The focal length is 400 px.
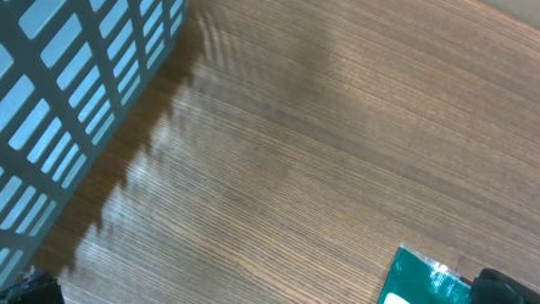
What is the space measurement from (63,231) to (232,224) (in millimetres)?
132

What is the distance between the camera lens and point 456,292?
322 mm

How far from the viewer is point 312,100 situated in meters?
0.38

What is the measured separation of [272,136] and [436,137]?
0.520 ft

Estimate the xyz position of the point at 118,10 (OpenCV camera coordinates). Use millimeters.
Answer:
(-84, -79, 219)

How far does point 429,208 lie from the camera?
0.35 meters

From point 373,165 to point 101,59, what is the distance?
0.24 meters

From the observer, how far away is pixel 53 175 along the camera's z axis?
241mm

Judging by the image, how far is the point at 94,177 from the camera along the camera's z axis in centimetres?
32.6

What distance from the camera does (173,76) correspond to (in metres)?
0.37

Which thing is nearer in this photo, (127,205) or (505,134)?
(127,205)

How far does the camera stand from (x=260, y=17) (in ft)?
1.32

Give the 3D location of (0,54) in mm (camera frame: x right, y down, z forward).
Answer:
(-102, -37, 149)

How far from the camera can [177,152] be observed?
0.34 metres

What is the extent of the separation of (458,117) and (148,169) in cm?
29.7

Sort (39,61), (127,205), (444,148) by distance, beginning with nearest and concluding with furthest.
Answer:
(39,61) < (127,205) < (444,148)

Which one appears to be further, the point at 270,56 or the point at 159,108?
the point at 270,56

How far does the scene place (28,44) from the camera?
0.530 ft

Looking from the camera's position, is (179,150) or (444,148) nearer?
(179,150)

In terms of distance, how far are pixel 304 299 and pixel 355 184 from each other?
0.11m

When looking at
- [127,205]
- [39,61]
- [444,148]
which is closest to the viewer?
[39,61]

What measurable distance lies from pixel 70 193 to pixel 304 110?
20.8 cm

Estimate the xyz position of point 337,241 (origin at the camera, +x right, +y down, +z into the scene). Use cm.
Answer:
(5.6, 7.4, 33.1)
